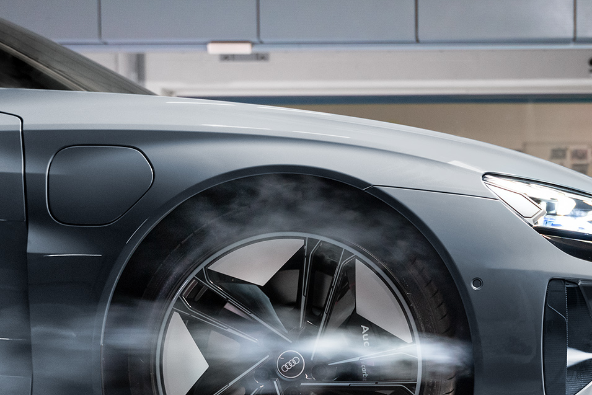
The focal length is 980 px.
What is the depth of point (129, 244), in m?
2.086
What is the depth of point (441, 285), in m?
2.117
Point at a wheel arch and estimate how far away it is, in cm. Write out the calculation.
Location: (169, 235)
Opposite edges: (105, 300), (451, 257)
Apparent span = √((451 - 105)² + (300 - 257)²) = 349 px
True span ≈ 75.3 cm
Depth = focal length · true span / apparent span = 980 · 75.3 / 349 = 211.4 cm
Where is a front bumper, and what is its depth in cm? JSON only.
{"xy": [524, 309], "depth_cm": 210.4}
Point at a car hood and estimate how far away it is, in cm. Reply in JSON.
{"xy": [282, 125], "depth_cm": 214.2}
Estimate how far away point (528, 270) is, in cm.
210.5
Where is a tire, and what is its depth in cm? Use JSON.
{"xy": [296, 350], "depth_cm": 210.6}
